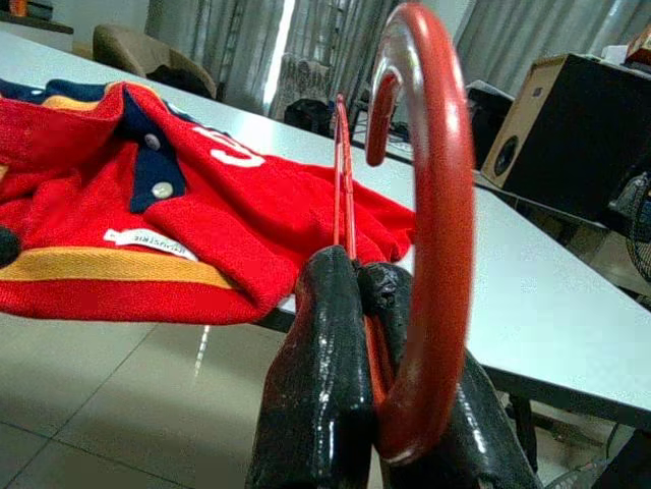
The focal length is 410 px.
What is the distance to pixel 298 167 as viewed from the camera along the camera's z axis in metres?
0.437

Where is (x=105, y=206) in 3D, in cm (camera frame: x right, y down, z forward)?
(-14.5, -2.3, 27.0)

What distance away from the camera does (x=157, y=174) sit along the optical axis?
30.4 cm

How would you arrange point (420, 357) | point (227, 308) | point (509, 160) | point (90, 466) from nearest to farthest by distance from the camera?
point (420, 357) → point (227, 308) → point (90, 466) → point (509, 160)

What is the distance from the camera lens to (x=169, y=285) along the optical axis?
0.220 meters

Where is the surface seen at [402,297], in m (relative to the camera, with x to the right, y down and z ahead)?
(0.014, 0.010, 0.075)

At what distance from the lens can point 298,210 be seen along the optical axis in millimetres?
304

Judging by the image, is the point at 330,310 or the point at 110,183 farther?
the point at 110,183

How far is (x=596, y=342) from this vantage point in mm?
343

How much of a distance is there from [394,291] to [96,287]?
189 millimetres

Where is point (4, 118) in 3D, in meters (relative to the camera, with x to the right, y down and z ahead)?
(-0.189, -0.072, 0.242)

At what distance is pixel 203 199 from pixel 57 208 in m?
0.089

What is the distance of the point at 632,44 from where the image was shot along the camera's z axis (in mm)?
1001

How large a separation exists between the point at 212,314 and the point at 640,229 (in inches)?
43.85

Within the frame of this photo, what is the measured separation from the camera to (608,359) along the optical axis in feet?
1.050

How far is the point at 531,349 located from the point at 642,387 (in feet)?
0.271

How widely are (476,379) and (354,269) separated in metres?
0.031

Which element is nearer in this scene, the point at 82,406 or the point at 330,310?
the point at 330,310

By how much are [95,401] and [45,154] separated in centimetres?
90.2

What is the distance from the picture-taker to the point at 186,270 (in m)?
0.229

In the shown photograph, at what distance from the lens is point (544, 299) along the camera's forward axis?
39.9 centimetres

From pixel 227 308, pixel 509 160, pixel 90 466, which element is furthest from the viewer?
pixel 509 160
